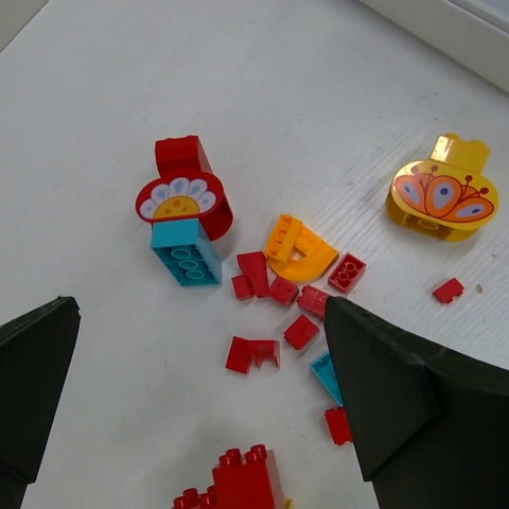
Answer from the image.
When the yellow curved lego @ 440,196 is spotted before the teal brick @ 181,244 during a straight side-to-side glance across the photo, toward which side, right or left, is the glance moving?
left
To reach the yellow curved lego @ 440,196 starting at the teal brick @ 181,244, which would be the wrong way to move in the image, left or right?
left
